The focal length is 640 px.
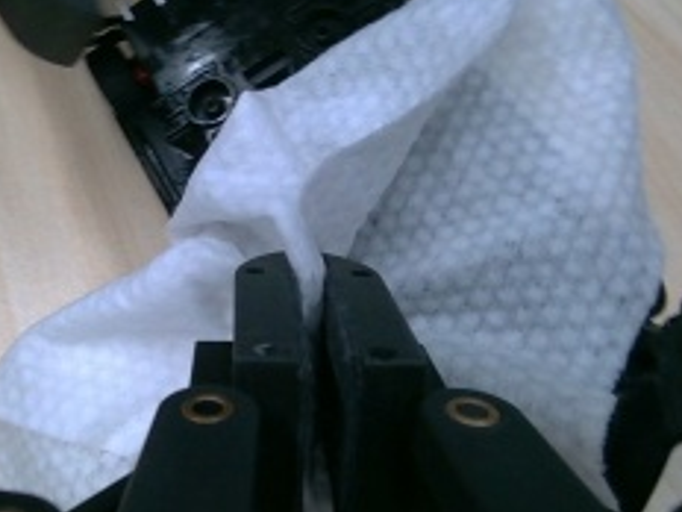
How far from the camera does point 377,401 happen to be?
0.236 ft

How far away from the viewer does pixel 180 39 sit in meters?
0.155

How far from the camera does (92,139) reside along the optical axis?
16.5 centimetres

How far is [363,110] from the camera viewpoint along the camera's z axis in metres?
0.100

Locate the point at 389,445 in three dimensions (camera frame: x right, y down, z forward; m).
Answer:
(0.005, 0.021, 0.073)

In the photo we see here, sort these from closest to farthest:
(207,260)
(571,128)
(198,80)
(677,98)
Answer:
1. (207,260)
2. (571,128)
3. (198,80)
4. (677,98)

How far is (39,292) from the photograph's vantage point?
14.3cm

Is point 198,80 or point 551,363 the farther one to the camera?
point 198,80

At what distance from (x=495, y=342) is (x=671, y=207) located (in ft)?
0.268

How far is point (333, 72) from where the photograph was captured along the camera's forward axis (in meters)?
0.104

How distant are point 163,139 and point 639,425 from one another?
0.114 metres

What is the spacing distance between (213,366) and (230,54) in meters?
0.100

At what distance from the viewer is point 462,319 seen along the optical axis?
10.5 cm

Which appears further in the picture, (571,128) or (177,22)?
(177,22)

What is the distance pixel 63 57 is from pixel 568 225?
101 mm

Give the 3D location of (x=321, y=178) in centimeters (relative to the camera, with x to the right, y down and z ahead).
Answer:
(-0.3, -1.2, 9.7)

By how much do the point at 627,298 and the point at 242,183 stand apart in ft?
0.200

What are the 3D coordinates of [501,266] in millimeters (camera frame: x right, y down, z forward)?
(25, 2, 106)

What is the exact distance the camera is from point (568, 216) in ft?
0.353

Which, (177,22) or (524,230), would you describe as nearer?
(524,230)

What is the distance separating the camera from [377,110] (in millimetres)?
101

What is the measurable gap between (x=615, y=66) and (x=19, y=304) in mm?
133

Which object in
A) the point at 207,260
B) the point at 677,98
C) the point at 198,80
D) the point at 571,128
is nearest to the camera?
the point at 207,260
